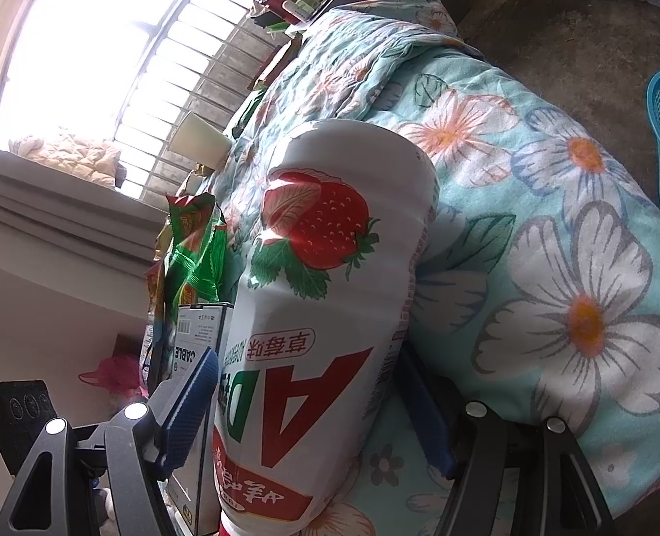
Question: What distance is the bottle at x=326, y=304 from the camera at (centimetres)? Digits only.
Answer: 7.7

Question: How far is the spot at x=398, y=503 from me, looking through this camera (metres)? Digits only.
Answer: 0.082

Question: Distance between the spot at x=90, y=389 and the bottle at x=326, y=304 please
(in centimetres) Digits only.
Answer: 184.1

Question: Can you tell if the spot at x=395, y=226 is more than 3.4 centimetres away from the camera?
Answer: Yes

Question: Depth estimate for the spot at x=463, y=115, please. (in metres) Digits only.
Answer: 0.120

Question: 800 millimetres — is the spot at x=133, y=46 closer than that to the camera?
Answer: No

